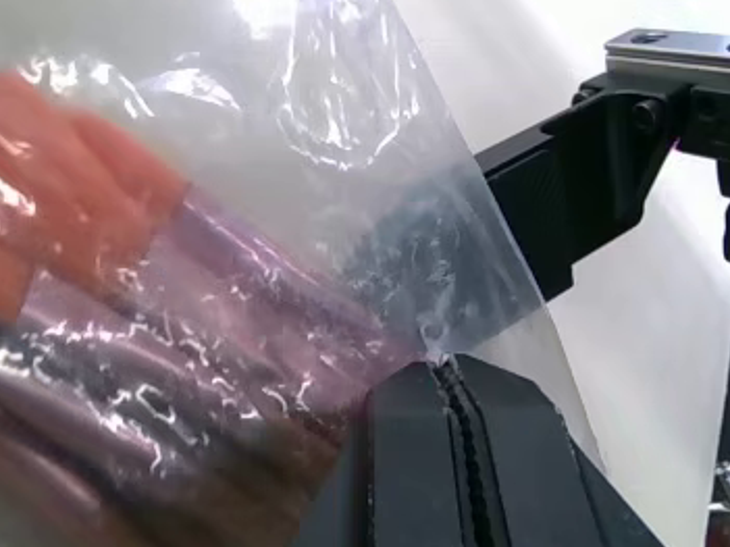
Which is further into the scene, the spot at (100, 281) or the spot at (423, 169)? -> spot at (423, 169)
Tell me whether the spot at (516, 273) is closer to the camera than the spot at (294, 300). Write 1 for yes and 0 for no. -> 0
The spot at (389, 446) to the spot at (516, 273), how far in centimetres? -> 5.8
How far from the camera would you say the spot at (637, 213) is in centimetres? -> 13.8
